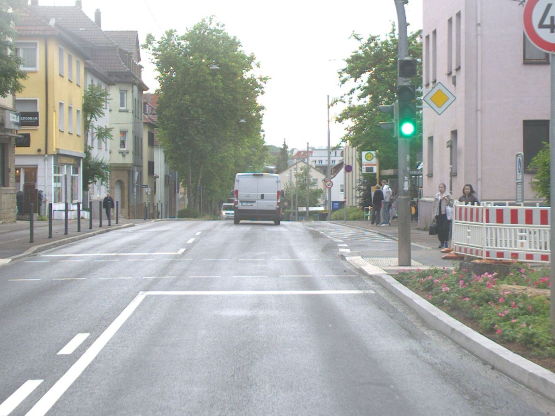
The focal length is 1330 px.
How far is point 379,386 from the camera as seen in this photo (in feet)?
31.5

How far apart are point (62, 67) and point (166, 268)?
147 ft

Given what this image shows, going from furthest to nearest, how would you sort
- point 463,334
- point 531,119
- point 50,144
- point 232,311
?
point 50,144
point 531,119
point 232,311
point 463,334

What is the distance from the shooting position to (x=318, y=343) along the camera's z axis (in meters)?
12.2

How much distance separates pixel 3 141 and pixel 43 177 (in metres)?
16.1

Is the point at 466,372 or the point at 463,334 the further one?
the point at 463,334

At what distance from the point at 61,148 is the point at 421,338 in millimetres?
54930

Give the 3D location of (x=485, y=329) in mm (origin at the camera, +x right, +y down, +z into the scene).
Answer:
(1951, 1139, 12504)

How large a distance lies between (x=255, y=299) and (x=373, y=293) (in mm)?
1716

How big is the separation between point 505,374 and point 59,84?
57.2 meters

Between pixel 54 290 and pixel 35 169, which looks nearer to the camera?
pixel 54 290

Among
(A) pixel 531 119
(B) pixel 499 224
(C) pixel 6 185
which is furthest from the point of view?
(C) pixel 6 185

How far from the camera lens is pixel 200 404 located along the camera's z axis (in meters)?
8.85

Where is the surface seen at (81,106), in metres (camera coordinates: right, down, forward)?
(-10.65, -5.46, 72.37)

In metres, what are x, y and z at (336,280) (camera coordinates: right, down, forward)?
(0.85, 1.05, 19.39)

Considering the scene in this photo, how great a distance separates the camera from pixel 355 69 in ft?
228

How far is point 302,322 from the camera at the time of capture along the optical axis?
13.7 metres

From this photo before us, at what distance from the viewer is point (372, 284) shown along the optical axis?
18532 mm

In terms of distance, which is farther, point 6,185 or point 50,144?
point 50,144

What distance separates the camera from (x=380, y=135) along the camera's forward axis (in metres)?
66.9

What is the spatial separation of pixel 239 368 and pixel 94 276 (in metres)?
10.2

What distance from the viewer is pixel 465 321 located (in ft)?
42.2

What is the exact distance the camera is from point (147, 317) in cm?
1402
